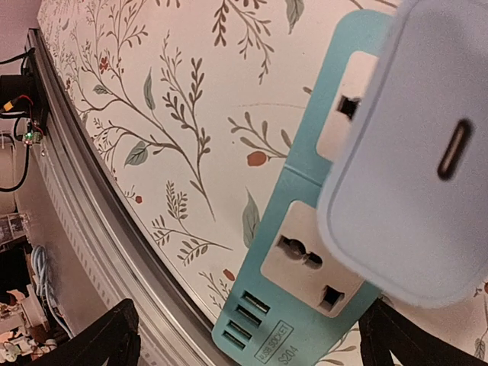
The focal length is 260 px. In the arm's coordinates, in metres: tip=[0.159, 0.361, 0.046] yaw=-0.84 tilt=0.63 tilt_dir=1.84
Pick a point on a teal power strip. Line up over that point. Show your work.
Teal power strip: at (264, 327)
Going straight down, the gripper lands at: (255, 308)
Offset right in the image: about 0.005 m
Offset up in the image: about -0.010 m
Image right, in the arm's axes = (cos(yaw), sin(yaw)) = (cos(-0.84), sin(-0.84)) = (0.667, -0.745)
Image up, in the arm's axes = (-sin(yaw), cos(yaw)) = (0.745, 0.667)
Move = offset right * image right + offset up * image up = 0.005 * (0.667, -0.745) + (-0.010) * (0.745, 0.667) = (-0.004, -0.010) m
Target = tip + move = (0.159, 0.361) + (-0.004, -0.010) = (0.155, 0.351) m
Length of the move = sqrt((-0.004)^2 + (-0.010)^2) = 0.011 m
Lined up already (within 0.02 m)? 0.011 < 0.02, so yes
